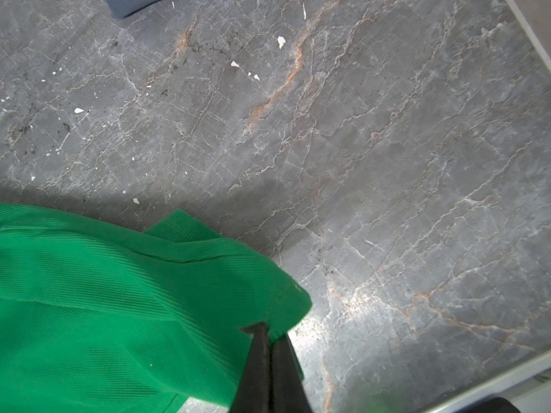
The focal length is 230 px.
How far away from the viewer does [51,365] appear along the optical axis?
0.19 meters

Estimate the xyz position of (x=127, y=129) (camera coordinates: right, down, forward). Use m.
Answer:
(-0.142, -0.069, 0.221)

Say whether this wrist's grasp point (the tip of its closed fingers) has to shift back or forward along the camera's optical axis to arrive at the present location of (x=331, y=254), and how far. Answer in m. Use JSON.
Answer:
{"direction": "forward", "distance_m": 0.109}

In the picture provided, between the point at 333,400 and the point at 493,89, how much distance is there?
284 millimetres

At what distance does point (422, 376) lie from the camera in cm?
19.4

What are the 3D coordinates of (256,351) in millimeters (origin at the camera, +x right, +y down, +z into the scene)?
(-6, 46, 78)

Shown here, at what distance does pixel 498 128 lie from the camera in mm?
198

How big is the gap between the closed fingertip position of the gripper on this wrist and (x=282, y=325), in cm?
1.2

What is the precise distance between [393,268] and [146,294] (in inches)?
7.81

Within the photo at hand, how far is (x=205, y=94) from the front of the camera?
0.22 metres

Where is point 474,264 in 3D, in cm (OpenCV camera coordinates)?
(16.6, 4.6, 19.5)

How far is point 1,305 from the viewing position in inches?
7.68

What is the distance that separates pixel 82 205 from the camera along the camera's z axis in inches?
8.70

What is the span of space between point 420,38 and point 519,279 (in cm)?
20.9

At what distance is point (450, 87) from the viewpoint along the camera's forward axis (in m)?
0.20

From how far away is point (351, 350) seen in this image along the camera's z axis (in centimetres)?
19.8

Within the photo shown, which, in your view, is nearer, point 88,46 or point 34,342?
point 34,342

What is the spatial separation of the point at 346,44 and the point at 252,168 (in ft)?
0.45

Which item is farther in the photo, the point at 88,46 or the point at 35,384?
the point at 88,46

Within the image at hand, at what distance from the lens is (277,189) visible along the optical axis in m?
0.21

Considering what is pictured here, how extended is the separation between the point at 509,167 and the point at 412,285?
124 millimetres

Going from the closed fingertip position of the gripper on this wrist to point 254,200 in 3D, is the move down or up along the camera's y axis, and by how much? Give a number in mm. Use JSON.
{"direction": "up", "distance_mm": 55}

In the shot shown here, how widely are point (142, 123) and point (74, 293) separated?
148 millimetres

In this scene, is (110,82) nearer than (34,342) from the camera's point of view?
No

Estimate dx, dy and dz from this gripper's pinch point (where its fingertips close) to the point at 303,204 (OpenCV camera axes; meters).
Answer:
(0.026, -0.052, 0.112)
